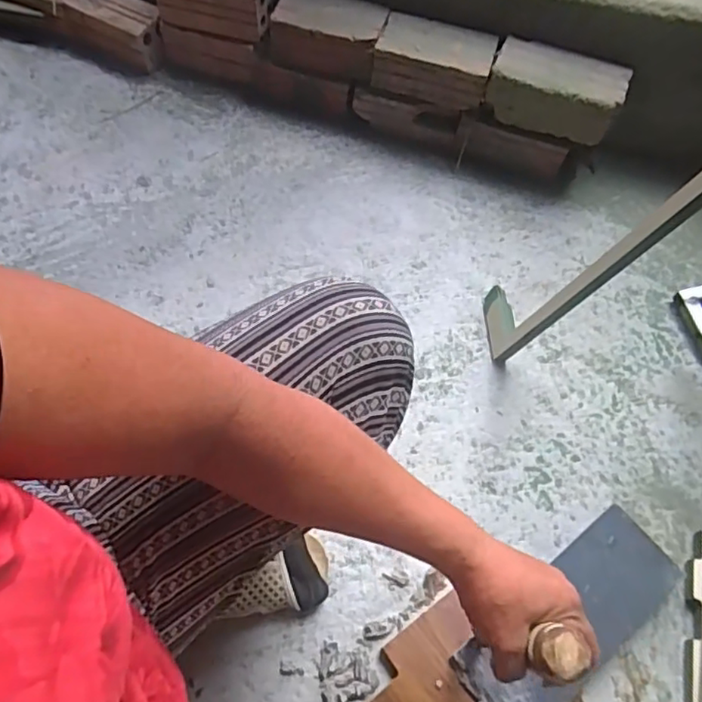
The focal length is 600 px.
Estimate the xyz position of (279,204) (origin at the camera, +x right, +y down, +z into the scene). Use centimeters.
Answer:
(-10.9, -22.6, 89.9)

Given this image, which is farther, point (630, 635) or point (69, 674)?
point (630, 635)

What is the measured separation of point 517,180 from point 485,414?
405 millimetres

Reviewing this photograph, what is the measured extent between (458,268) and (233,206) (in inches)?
13.81

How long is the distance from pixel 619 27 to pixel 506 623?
2.645ft

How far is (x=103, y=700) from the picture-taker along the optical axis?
223 millimetres

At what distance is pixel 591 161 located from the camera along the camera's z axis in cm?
94.6

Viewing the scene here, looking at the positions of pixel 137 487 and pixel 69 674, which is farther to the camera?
pixel 137 487

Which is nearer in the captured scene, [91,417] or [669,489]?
[91,417]

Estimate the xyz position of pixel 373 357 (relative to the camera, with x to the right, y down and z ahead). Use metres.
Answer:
(0.015, 0.003, 0.403)

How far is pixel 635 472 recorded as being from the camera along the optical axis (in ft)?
2.391

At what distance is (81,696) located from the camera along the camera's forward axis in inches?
8.28

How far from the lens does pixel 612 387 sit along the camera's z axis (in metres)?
0.780

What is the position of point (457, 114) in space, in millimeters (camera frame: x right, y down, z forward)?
(163, -366, 904)

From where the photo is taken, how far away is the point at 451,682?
23.68 inches

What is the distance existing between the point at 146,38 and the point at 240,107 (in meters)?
0.187

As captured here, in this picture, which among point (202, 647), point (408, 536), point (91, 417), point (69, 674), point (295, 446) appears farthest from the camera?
point (202, 647)

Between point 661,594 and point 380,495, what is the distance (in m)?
0.442

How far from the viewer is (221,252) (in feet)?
2.800

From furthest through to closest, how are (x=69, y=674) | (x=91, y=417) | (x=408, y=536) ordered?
(x=408, y=536) → (x=91, y=417) → (x=69, y=674)

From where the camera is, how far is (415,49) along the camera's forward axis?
0.875 m

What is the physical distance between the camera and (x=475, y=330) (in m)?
0.810

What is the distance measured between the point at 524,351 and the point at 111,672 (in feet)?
2.178
